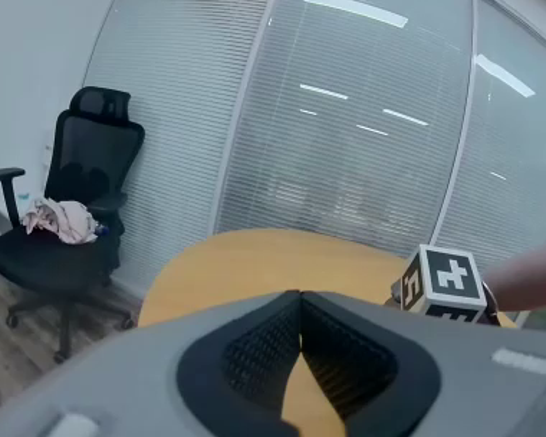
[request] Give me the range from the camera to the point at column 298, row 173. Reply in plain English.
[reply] 990 mm, roughly.
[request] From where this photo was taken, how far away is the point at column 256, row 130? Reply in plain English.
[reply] It's about 968 mm away.
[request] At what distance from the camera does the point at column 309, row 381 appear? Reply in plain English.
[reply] Estimated at 273 mm.
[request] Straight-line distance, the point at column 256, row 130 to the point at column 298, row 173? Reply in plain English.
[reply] My estimate is 287 mm.
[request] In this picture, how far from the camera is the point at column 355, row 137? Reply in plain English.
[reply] About 907 mm.
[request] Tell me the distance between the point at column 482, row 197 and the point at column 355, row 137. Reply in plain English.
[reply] Around 809 mm, point to point.
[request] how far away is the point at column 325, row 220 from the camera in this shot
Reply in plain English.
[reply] 1027 mm, roughly.
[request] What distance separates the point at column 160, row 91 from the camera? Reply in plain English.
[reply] Its depth is about 979 mm.
